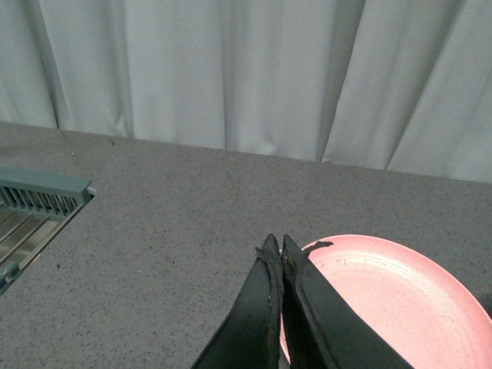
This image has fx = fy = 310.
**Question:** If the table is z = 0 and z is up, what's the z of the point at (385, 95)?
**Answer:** Its height is 15.1cm.

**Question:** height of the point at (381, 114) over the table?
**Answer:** It's 11.5cm up.

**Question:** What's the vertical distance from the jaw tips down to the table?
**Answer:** The tips are 24.3cm up.

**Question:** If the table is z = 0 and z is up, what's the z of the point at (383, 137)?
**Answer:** Its height is 7.1cm.

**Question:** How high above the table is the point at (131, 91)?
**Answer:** It's 11.0cm up.

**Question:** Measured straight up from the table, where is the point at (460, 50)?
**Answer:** It's 23.1cm up.

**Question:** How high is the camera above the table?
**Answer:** It's 31.7cm up.

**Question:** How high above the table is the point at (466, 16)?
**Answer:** It's 27.4cm up.

